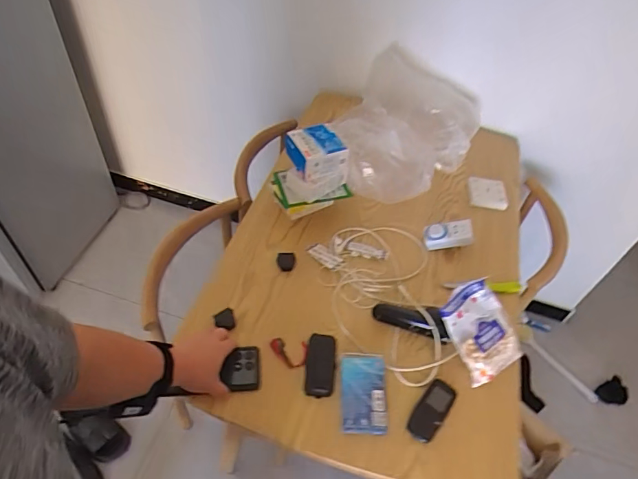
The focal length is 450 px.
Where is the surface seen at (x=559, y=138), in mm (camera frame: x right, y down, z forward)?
(667, -280, 1249)

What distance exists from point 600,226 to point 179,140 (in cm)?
136.7

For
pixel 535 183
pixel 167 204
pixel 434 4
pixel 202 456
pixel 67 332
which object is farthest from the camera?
pixel 167 204

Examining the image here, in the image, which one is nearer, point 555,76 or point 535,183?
point 555,76

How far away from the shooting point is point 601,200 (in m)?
1.345

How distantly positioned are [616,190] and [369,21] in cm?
90.7

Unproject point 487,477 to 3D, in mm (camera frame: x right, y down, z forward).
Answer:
(247, 349, 659)

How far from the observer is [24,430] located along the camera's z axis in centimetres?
26.5

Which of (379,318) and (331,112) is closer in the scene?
(379,318)

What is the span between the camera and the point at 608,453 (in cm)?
139.2

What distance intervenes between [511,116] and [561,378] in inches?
37.27

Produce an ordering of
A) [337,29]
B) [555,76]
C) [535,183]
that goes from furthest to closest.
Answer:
[535,183] → [555,76] → [337,29]

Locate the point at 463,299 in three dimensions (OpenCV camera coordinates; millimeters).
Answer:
(246, 101, 766)

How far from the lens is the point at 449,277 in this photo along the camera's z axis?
3.156ft

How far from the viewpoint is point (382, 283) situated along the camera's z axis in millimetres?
874

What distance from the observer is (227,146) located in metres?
1.421

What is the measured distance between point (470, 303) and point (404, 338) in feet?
0.426

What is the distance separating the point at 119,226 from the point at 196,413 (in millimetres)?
918

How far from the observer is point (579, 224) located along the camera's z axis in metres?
1.413

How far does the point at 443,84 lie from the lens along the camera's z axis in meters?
1.153

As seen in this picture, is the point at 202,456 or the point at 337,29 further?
the point at 202,456

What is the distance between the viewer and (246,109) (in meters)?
1.210

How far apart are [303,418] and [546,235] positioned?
0.865m
